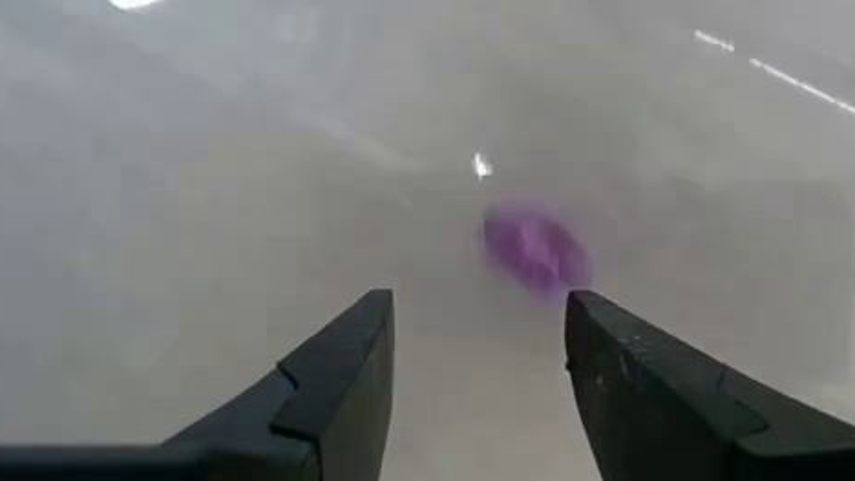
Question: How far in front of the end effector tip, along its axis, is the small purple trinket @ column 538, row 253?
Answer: 0.5 inches

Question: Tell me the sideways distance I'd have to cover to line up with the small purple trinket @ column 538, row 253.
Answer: 0.4 inches right

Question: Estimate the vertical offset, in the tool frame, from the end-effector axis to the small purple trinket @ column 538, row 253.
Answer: 0.3 inches up

